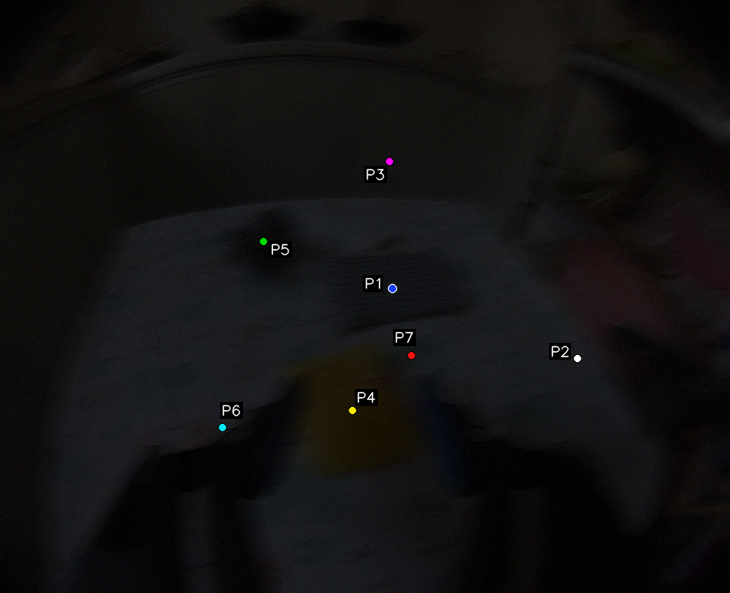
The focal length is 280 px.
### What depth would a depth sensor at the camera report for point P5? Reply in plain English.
Somewhere near 22.8 centimetres.

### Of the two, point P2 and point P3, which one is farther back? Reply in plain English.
Point P3, I'd say.

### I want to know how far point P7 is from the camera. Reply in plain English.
I'd estimate 20.6 centimetres.

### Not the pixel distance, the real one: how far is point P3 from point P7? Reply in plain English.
~90.4 centimetres

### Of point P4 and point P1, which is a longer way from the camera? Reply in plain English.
Point P1.

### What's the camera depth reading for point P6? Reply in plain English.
Depth: 14.8 centimetres.

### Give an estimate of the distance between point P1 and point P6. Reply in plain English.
About 17.2 centimetres.

